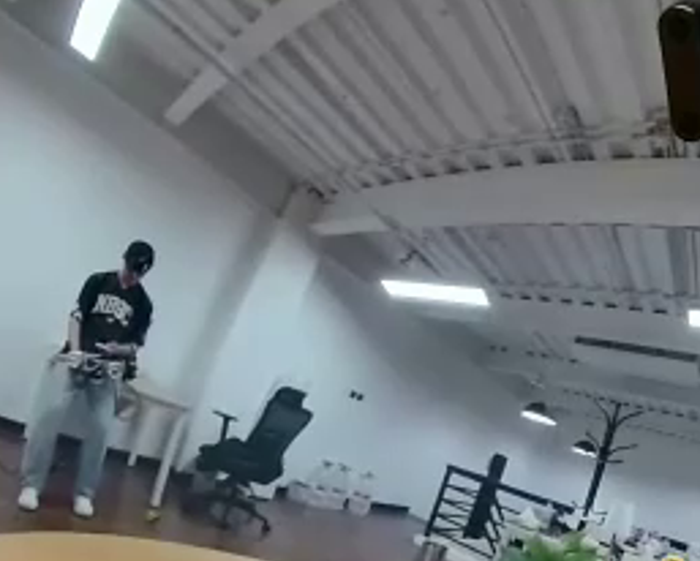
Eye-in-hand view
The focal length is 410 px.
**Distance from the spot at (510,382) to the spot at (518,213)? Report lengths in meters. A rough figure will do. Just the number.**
3.4

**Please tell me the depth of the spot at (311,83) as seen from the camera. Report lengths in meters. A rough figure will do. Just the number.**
3.2

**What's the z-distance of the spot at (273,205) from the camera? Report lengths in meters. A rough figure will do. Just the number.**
4.5

